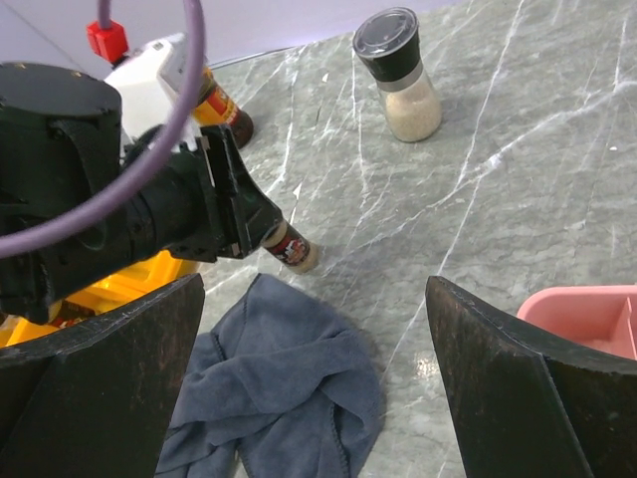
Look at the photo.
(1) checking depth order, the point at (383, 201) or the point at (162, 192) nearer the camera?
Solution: the point at (162, 192)
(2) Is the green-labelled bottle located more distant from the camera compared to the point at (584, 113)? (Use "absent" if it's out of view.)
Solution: absent
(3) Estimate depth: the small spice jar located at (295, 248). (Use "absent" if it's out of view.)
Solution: 40.6 centimetres
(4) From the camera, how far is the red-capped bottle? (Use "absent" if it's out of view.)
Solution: 52.5 centimetres
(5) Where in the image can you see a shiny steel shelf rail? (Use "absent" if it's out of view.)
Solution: absent
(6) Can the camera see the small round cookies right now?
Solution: no
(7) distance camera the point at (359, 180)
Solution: 46.6 centimetres
